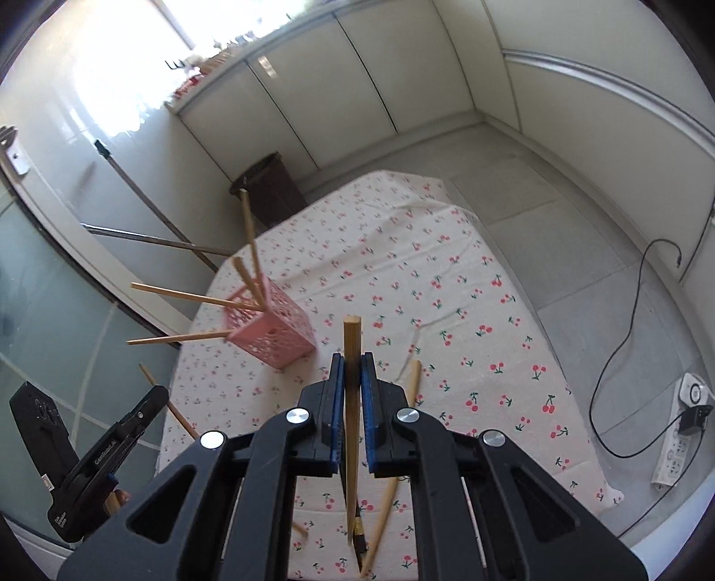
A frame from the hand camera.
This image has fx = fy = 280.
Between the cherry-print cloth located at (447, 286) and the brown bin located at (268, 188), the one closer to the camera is the cherry-print cloth.
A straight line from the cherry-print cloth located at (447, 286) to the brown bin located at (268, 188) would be 877 mm long.
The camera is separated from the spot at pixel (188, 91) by 836 mm.
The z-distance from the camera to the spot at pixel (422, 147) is 1109 mm.
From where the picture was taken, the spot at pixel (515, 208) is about 669 mm away.
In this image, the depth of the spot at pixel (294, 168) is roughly 1187 mm.
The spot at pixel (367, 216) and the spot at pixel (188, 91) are 1182 mm apart.
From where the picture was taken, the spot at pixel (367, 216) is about 471 mm away.
